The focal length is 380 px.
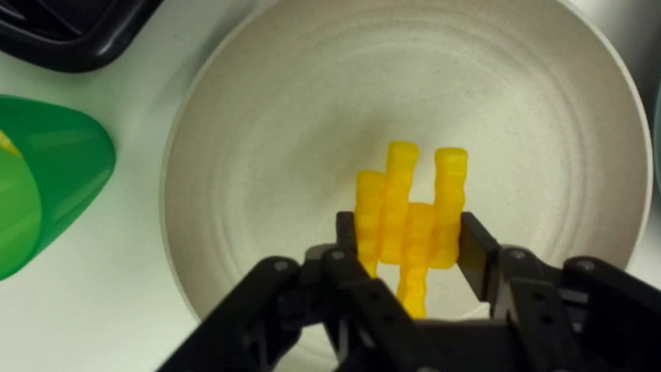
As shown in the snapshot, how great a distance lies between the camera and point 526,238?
8.88 inches

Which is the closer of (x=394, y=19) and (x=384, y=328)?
(x=384, y=328)

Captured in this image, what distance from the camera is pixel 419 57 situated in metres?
0.198

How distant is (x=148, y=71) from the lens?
20.4cm

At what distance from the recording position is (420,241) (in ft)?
0.520

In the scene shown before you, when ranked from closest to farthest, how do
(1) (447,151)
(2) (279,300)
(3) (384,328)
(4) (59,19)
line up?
(3) (384,328)
(2) (279,300)
(1) (447,151)
(4) (59,19)

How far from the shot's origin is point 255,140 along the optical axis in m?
0.209

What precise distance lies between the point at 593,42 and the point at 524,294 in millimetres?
136

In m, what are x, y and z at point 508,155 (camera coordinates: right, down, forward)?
(0.099, -0.018, 0.214)

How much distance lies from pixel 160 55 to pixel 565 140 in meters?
0.226

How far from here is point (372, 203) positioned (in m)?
0.160

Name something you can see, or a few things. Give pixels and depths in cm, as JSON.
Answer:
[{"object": "potato chips", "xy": [397, 217], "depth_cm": 15.9}, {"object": "green cup", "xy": [75, 155], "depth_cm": 16.6}, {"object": "black tray", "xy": [85, 53], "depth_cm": 17.6}, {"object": "plate", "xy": [289, 129], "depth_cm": 20.9}]

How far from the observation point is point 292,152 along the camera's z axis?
0.213m

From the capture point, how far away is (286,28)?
0.178 m

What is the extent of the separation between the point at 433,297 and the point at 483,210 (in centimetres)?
6.3

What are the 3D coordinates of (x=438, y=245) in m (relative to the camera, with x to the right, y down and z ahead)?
(0.044, 0.024, 0.158)

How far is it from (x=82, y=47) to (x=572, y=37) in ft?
0.744

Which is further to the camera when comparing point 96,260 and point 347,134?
point 96,260
